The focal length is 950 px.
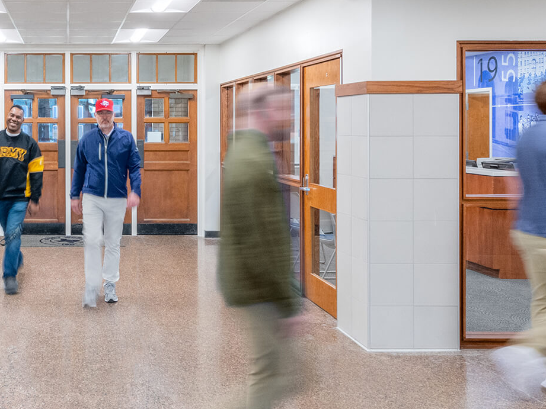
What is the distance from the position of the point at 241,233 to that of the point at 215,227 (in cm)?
885

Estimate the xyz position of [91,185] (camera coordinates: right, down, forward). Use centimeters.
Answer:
(-133, -14, 692)

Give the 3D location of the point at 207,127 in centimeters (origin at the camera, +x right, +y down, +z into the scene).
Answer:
(-83, -96, 1192)

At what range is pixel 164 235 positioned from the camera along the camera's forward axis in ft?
39.7

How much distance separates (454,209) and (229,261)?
311 cm

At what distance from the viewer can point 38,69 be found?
11.9 m

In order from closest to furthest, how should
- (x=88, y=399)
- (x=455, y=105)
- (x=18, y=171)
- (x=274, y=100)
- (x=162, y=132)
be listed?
(x=274, y=100)
(x=88, y=399)
(x=455, y=105)
(x=18, y=171)
(x=162, y=132)

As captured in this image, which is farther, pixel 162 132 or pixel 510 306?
pixel 162 132

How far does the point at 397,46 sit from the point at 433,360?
5.98 ft

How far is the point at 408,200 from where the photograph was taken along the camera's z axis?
5869 millimetres

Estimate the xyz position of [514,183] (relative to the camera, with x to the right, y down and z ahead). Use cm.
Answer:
(107, -9, 474)

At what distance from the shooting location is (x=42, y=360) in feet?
16.7

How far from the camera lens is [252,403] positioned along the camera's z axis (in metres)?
3.18

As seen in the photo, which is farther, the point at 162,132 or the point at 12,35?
the point at 162,132

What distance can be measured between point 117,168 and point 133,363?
6.83 feet

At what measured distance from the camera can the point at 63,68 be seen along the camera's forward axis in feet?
39.3

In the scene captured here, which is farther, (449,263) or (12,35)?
(12,35)

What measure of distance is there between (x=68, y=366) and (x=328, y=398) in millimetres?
1389

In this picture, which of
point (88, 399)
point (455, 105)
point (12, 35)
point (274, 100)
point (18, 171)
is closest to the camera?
point (274, 100)

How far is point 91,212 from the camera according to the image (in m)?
6.98

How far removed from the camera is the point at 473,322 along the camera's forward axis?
7.08 metres

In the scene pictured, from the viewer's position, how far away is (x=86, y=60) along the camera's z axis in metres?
12.0

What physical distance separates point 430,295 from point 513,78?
18.4ft
